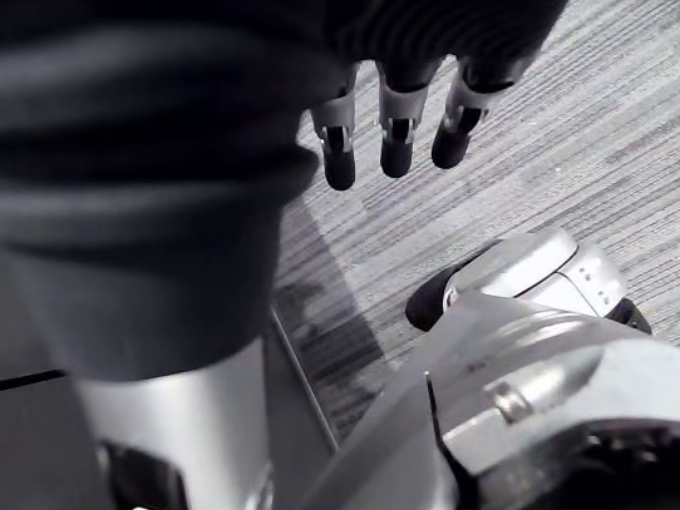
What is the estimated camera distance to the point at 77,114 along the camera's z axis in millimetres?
48

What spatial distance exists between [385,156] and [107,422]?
148 mm

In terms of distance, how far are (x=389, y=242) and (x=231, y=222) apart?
0.607 m

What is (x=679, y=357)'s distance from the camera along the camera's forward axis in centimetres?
11.8

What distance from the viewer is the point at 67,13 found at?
1.69 inches

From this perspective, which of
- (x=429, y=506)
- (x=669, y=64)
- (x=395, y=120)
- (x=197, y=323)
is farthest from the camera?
(x=669, y=64)

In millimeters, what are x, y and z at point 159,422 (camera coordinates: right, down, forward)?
(-33, 31, 71)

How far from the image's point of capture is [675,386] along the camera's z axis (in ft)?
0.349

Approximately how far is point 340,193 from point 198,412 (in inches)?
24.88

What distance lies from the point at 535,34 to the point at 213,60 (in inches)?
2.72

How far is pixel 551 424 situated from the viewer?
4.22 inches

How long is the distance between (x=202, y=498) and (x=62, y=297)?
0.157 feet

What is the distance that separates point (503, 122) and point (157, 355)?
654 mm

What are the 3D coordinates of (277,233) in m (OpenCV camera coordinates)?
(-0.012, -0.004, 0.072)

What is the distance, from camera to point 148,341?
0.213 feet

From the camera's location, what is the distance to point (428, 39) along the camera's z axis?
74 millimetres

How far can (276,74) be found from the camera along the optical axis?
0.056m

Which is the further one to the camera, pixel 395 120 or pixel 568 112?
pixel 568 112

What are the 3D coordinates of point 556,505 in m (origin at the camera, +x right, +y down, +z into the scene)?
(0.054, 0.063, 0.094)

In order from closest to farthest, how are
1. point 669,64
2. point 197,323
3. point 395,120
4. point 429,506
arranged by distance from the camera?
point 197,323, point 429,506, point 395,120, point 669,64

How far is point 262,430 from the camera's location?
0.280ft

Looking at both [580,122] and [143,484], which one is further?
[580,122]

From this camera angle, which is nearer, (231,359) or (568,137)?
(231,359)
